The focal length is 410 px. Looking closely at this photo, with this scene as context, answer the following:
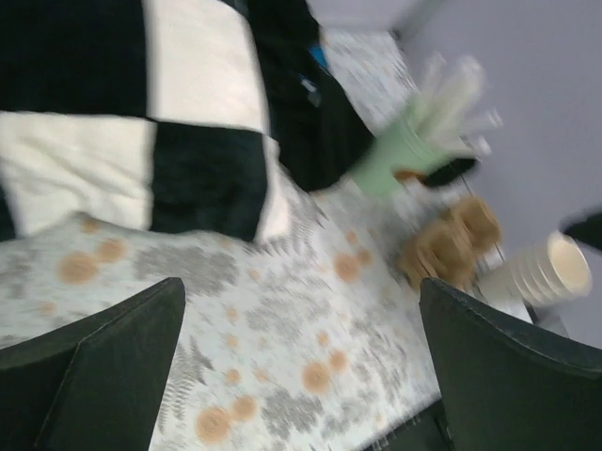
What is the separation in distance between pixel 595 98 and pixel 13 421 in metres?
0.87

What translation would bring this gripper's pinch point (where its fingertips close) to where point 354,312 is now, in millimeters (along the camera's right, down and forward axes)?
(79, 111, 459)

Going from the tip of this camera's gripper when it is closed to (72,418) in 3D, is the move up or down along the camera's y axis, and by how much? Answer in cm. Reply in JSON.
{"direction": "down", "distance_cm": 1.7}

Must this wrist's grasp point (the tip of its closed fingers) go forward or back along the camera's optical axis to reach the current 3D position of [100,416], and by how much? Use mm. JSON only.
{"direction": "back", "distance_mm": 61}

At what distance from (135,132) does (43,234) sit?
0.584 feet

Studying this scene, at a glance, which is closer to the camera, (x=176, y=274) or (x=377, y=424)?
(x=176, y=274)

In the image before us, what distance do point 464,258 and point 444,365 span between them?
22.74 inches

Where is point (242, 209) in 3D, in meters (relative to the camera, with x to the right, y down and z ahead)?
(-0.073, -0.020, 0.505)

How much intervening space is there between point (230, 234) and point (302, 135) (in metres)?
0.20

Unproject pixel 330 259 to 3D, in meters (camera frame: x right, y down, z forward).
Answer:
(0.046, 0.053, 0.625)

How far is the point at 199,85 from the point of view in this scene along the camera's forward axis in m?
0.43

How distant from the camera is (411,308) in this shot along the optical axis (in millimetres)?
654

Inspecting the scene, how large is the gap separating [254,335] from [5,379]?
1.585 feet

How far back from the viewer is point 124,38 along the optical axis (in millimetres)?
386

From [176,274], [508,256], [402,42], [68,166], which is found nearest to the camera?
[68,166]

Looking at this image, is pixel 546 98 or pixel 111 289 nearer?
pixel 111 289

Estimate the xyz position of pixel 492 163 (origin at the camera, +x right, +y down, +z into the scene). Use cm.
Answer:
(41.5, -13.4, 86.7)

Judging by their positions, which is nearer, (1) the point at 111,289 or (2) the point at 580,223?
(2) the point at 580,223

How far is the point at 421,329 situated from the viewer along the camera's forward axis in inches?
25.75

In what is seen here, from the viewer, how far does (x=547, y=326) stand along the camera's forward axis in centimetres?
80.5

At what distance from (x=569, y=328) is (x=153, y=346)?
0.93m

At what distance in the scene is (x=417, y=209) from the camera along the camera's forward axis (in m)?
0.75

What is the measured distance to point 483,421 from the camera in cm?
9.5

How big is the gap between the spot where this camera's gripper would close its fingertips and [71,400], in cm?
8.6

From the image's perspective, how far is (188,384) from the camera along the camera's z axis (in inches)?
18.58

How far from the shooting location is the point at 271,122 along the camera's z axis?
0.61 meters

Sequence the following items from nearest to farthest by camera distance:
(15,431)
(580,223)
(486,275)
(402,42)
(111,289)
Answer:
(15,431)
(580,223)
(111,289)
(486,275)
(402,42)
